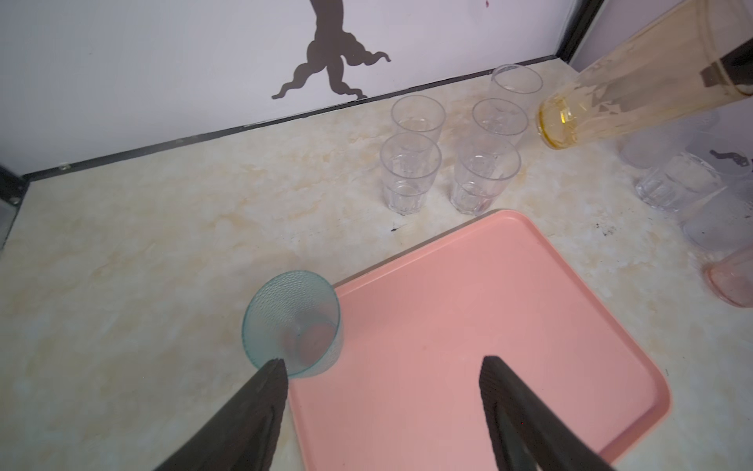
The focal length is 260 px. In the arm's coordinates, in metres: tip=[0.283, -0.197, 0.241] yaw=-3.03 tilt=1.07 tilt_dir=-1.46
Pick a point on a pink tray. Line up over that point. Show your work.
Pink tray: pixel (482, 293)
Spot straight below the gripper: (378, 403)
Offset right in the picture ≈ 0.137 m
Offset up in the picture ≈ 0.112 m
Picture right, in the arm's axes = (cos(yaw), sin(yaw)) = (cos(-3.03), sin(-3.03)) = (-0.994, -0.111)
Picture up, in the arm's axes = (-sin(yaw), cos(yaw)) = (0.111, -0.994)
Move = offset right × picture right + offset up × picture up = 0.137 × (-0.994, -0.111) + 0.112 × (0.111, -0.994) = (-0.124, -0.127) m
New position = tip + move = (0.283, -0.197) + (-0.124, -0.127) = (0.159, -0.324) m
Distance to move = √((-0.124)² + (-0.127)²) = 0.177 m
Already lined up (within 0.02 m)? 0.177 ≥ 0.02, so no
